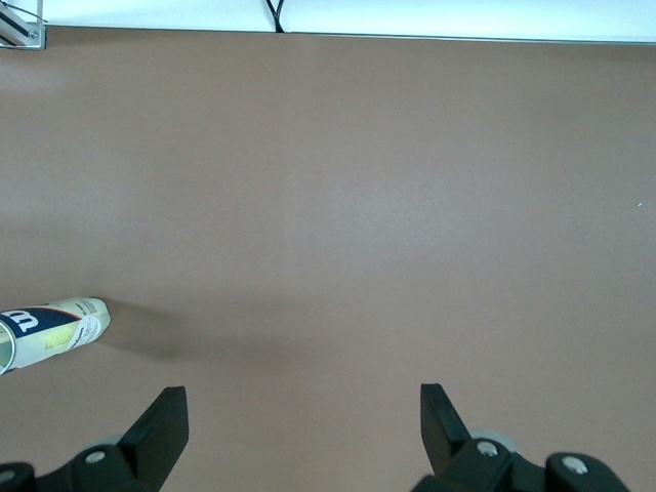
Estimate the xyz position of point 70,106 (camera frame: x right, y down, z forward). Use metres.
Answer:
(-0.429, -0.234, 0.648)

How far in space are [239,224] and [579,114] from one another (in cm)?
58.8

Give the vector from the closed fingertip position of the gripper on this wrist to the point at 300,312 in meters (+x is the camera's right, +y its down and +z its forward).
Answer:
(-0.037, 0.045, 0.483)

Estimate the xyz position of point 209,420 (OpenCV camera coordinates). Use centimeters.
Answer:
(-19.8, 28.4, 64.6)

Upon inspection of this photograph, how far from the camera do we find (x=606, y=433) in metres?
0.65

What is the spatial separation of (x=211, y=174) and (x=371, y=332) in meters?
0.37

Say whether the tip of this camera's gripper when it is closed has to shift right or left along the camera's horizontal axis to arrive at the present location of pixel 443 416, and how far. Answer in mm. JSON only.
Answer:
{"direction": "right", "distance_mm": 46}

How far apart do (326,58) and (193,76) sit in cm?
22.1

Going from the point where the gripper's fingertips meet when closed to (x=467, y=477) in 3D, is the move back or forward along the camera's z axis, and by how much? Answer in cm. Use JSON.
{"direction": "back", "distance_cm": 7.1}

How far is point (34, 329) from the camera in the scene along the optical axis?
48.8 centimetres

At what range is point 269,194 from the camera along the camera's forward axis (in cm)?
64.7

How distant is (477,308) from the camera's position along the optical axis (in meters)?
0.65

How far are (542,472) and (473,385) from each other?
59.8 centimetres

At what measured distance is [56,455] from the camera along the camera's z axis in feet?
2.12

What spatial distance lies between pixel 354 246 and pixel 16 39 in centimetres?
63.2

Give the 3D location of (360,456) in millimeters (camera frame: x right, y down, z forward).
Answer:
(49, 342, 646)

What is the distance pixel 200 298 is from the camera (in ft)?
2.12

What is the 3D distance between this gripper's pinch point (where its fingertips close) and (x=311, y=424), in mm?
535

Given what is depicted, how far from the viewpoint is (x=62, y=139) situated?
64.7cm

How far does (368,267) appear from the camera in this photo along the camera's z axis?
2.121ft

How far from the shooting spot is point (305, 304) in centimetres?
64.6

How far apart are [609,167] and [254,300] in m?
0.62
